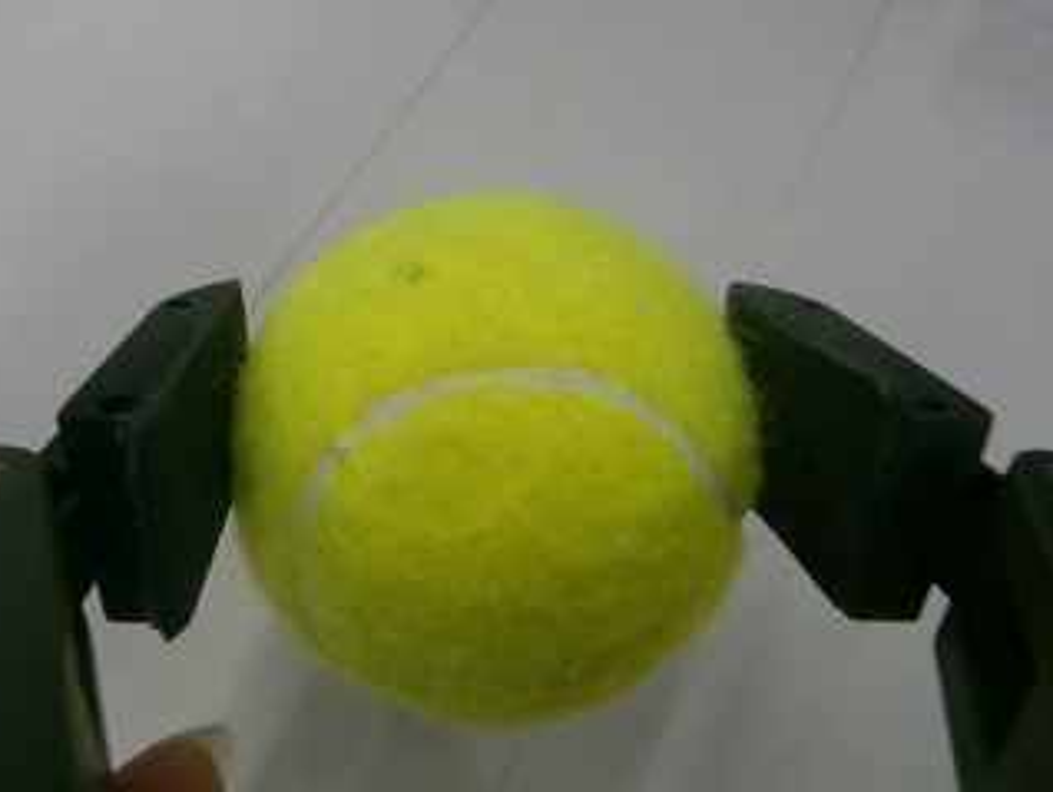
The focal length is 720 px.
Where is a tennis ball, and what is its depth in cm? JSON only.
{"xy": [498, 432], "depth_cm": 7.1}
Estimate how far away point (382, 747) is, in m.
0.127
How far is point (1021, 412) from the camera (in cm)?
15.2
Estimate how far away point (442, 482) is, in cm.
7.2
